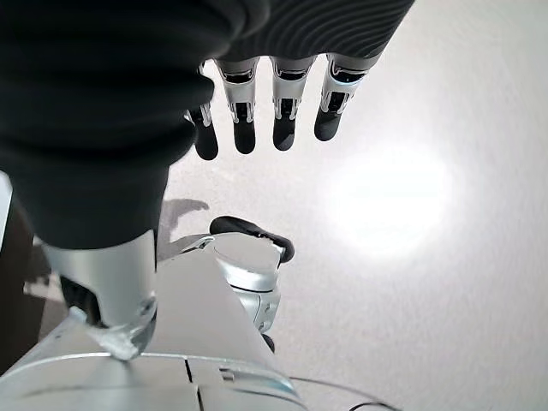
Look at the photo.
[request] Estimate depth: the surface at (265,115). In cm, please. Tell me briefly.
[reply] 63.5 cm, roughly.
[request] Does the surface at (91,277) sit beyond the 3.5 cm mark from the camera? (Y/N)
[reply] Y
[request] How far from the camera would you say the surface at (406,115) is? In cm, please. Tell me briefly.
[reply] Around 59.0 cm.
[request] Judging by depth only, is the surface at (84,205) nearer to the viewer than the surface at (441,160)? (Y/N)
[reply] Y
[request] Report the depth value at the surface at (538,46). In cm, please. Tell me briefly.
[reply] 55.0 cm or so.
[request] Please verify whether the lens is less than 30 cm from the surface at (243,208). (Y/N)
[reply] N
